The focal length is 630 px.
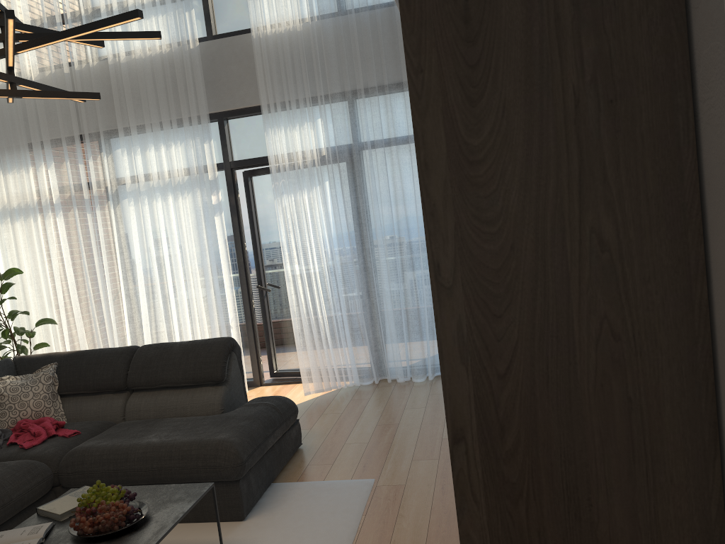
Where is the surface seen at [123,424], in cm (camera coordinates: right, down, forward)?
(-137, 87, 359)

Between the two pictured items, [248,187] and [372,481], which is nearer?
[372,481]

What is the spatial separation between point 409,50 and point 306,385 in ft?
14.5

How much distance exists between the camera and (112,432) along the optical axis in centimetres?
343

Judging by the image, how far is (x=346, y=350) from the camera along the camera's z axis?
532 centimetres

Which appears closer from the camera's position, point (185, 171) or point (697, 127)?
point (697, 127)

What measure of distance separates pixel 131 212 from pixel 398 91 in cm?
257

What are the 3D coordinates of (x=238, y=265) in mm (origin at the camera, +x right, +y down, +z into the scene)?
(-1124, -54, 5679)

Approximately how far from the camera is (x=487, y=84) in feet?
2.47

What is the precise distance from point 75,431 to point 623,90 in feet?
11.5

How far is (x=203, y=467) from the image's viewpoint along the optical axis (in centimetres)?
303

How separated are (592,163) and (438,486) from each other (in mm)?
2750

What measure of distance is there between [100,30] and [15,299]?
4156 mm

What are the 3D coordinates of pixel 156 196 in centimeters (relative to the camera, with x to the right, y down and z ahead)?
(-181, -66, 552)

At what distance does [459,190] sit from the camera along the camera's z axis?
0.77 m

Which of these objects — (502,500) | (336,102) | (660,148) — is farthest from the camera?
(336,102)

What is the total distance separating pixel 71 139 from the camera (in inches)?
224

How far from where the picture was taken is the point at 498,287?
2.54 feet

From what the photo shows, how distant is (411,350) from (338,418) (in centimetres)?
97

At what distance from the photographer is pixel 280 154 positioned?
17.2 feet

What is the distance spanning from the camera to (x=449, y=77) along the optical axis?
760mm

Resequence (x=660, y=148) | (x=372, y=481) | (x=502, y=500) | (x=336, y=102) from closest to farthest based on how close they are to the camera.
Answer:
(x=660, y=148) → (x=502, y=500) → (x=372, y=481) → (x=336, y=102)
